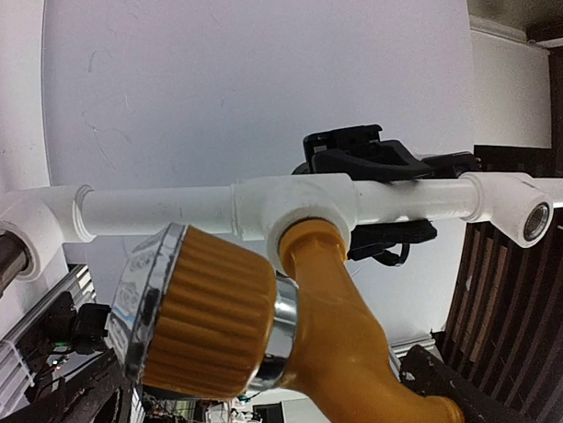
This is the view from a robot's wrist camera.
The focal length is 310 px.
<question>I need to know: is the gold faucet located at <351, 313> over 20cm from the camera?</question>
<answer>No</answer>
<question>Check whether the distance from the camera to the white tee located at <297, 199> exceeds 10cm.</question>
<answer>Yes</answer>
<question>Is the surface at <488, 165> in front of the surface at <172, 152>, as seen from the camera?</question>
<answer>No</answer>
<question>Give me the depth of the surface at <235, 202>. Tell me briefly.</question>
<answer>The surface at <235, 202> appears at a camera distance of 15.5cm.</answer>
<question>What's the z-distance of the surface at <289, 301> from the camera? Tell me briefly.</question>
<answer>The distance from the camera to the surface at <289, 301> is 7.9cm.</answer>
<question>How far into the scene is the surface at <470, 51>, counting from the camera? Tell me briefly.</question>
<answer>The camera is separated from the surface at <470, 51> by 58.0cm.</answer>
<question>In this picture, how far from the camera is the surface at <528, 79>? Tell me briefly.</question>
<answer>The estimated depth of the surface at <528, 79> from the camera is 109.2cm.</answer>
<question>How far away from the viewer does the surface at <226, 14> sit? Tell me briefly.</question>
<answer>Relative to the camera, the surface at <226, 14> sits at a depth of 52.0cm.</answer>
